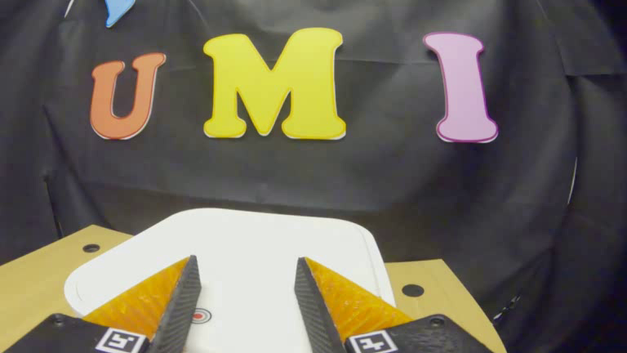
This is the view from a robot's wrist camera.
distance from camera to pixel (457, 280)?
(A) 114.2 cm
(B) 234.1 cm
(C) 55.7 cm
(C)
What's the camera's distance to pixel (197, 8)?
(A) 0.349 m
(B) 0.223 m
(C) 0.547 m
(C)
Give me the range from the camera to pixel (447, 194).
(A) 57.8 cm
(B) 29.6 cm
(A)
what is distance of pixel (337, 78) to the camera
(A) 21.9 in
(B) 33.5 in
(A)
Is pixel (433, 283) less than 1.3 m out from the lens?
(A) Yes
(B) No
(A)
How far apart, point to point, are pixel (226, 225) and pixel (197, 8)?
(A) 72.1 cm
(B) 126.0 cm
(A)
